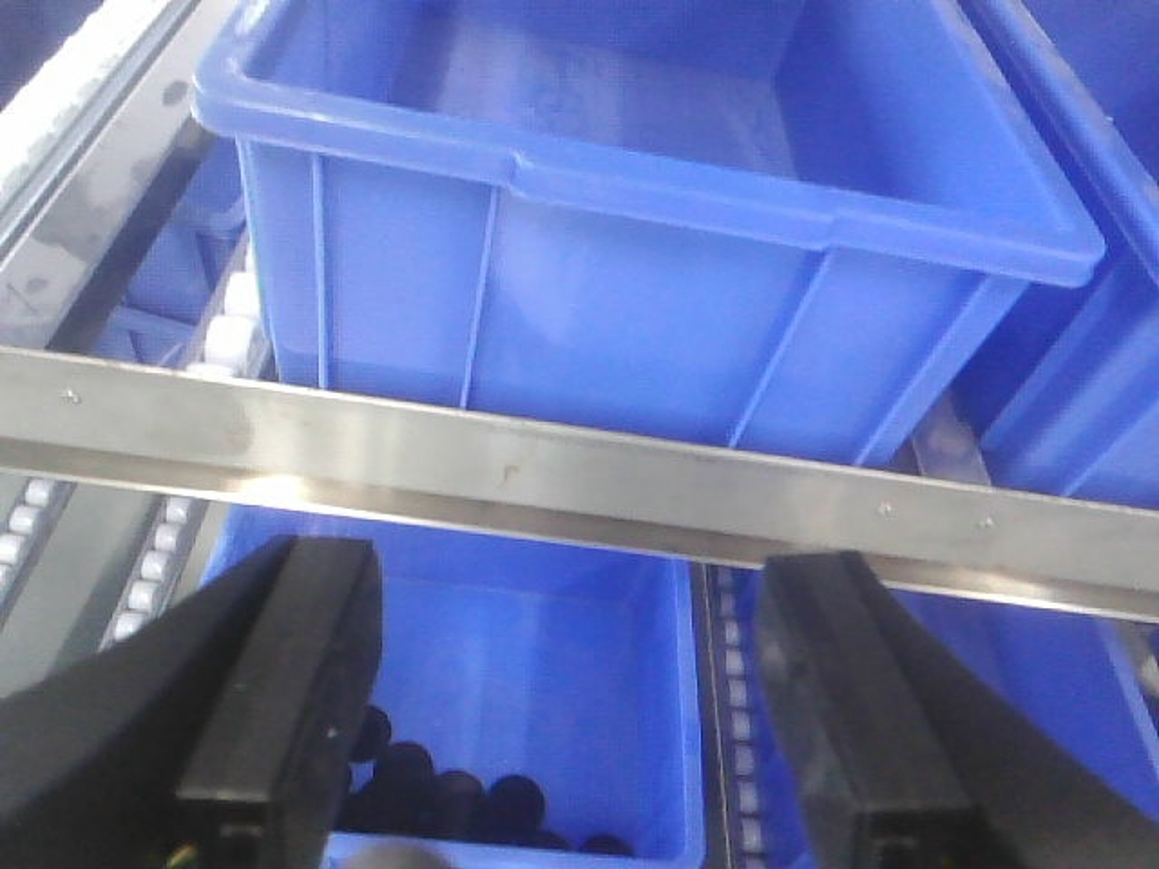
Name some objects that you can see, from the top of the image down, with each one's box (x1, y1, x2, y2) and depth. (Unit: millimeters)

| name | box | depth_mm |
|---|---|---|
| blue plastic bin | [196, 0, 1103, 463] | 335 |
| blue plastic bin | [958, 0, 1159, 507] | 452 |
| metal roller rack | [0, 0, 1159, 693] | 471 |
| blue plastic bin | [206, 509, 704, 869] | 1007 |

